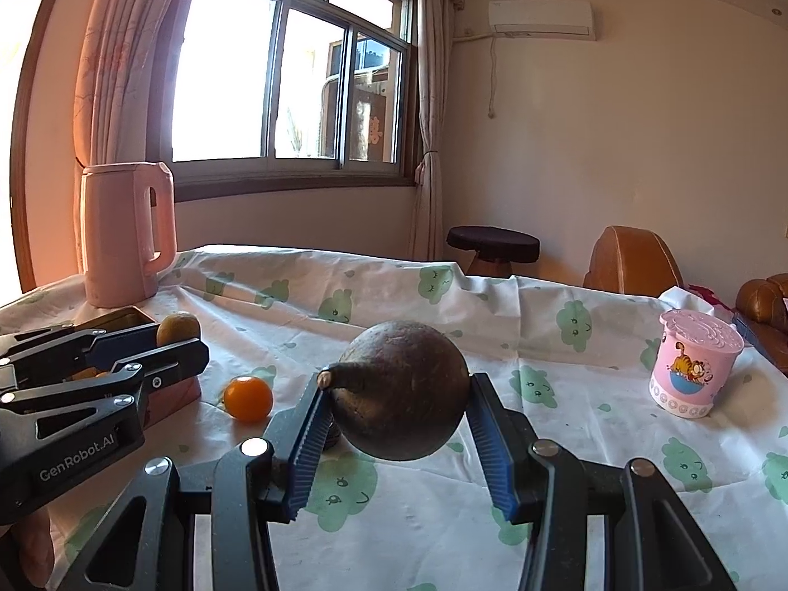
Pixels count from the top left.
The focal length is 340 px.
Width-wise, the large dark brown round fruit located at (x=400, y=385) comes in at 0.045 m.
In terms of distance to the camera, between the large dark brown round fruit located at (x=400, y=385) and the pink cartoon cup the larger belongs to the pink cartoon cup.
Straight-line distance, the large dark brown round fruit located at (x=400, y=385) to the pink cartoon cup located at (x=673, y=382): 0.304 m.
